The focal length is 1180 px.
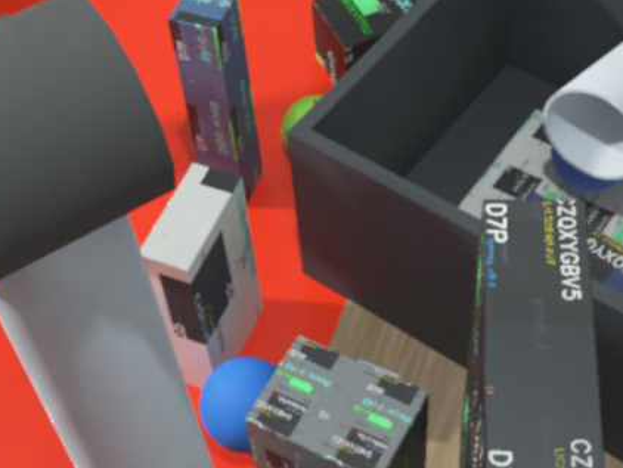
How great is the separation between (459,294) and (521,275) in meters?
0.229

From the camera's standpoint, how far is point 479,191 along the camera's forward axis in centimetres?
99.3

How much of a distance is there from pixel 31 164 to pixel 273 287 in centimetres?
57.4

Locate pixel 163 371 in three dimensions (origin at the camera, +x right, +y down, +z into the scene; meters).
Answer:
(-0.064, 0.059, 0.505)

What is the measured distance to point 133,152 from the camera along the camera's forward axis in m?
0.399

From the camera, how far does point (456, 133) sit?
1.033 m

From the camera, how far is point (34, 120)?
1.255ft

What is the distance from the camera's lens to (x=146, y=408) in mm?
505

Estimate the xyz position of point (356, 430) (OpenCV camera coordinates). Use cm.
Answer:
(2.6, 11.3, 67.6)

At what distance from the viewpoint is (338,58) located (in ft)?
3.408

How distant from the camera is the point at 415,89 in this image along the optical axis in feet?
3.076

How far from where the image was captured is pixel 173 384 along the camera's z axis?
519 millimetres

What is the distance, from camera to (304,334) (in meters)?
0.922

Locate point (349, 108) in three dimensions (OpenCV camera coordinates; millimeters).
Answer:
(27, -91, 857)
